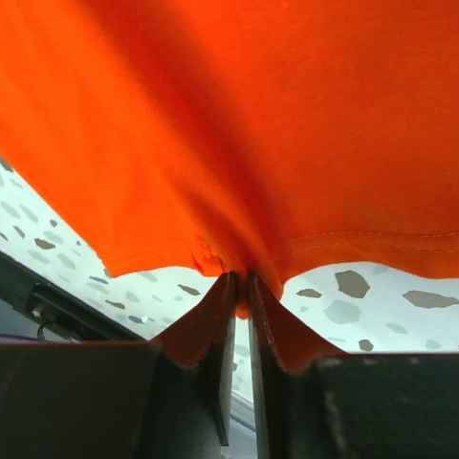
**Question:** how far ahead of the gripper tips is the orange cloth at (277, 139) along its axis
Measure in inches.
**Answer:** 1.1in

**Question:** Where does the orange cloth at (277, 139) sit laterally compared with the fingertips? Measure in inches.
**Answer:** right: 0.5in

